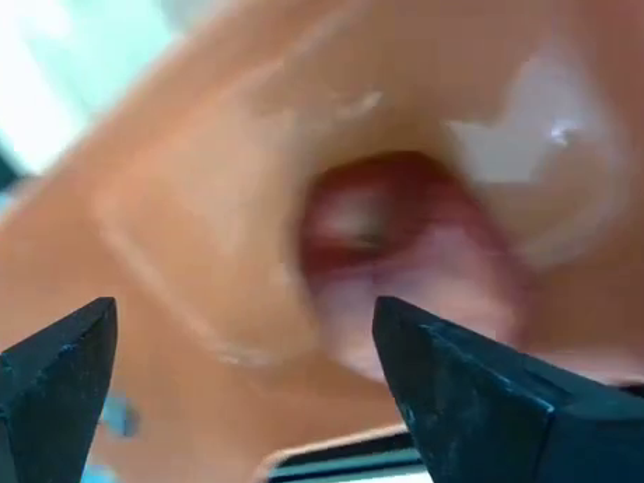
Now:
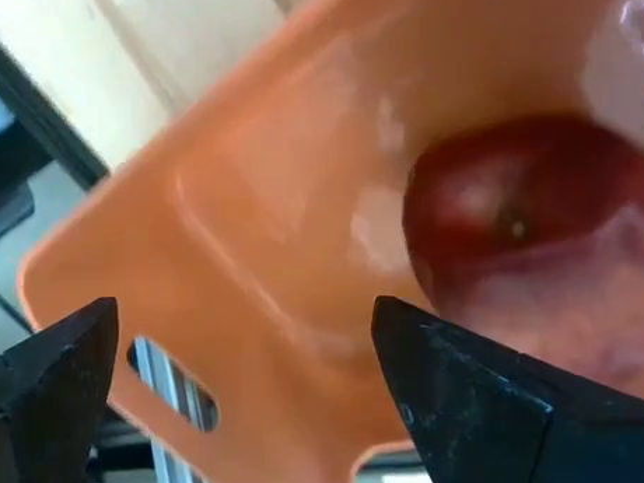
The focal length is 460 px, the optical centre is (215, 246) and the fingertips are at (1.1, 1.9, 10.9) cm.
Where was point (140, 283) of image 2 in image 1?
[63, 294]
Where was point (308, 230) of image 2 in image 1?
[223, 247]
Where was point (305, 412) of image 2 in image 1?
[221, 418]
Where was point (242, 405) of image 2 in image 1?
[159, 411]
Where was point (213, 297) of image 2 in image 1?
[136, 309]
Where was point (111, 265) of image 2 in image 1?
[34, 277]
